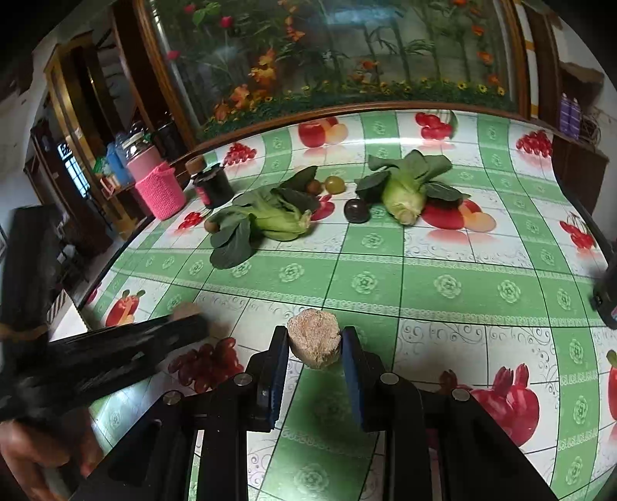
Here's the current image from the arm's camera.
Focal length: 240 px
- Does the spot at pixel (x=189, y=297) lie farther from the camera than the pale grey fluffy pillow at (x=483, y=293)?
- No pale grey fluffy pillow in view, so I can't say.
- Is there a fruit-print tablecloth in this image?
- yes
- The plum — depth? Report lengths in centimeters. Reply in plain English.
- 23.5 cm.
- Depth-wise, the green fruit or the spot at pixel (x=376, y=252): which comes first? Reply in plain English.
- The spot at pixel (x=376, y=252) is nearer.
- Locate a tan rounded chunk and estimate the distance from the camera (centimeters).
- (x=314, y=341), 11.1 cm
